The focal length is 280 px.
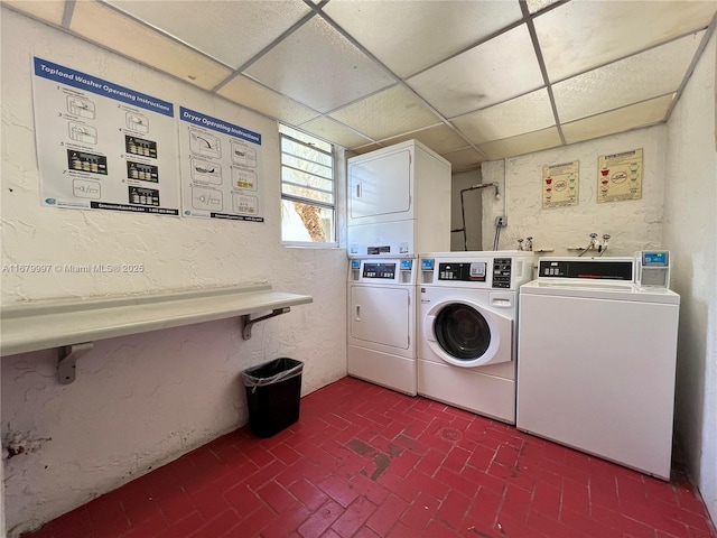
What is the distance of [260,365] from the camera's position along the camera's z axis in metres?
2.13

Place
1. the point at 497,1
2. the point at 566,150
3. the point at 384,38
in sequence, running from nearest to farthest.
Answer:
the point at 497,1, the point at 384,38, the point at 566,150

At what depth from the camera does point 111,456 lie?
4.88 ft

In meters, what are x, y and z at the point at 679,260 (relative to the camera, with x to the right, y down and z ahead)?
(2.11, -0.06, 1.87)

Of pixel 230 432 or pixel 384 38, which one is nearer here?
pixel 384 38

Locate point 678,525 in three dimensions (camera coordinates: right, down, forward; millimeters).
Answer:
(1419, 1136, 1260)

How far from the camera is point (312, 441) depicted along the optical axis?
1880mm

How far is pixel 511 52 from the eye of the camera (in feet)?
4.87

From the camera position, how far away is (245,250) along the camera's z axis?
206 centimetres

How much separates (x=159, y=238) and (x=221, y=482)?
1.40 meters

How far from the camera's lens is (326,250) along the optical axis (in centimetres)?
265

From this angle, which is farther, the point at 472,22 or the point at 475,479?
the point at 475,479

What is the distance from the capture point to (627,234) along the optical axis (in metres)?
2.48

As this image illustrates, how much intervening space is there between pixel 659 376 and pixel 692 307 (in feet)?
1.49

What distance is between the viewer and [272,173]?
7.22ft

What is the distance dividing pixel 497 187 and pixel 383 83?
1986mm

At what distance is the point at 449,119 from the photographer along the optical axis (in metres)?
2.24

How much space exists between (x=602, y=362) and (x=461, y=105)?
188 centimetres

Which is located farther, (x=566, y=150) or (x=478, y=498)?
(x=566, y=150)

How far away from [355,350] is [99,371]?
1.90m

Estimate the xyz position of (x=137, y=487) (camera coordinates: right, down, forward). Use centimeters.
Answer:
(-118, 116, 151)

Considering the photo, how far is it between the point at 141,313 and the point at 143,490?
0.98m

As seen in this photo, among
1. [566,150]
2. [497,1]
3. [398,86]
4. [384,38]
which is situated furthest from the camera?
[566,150]
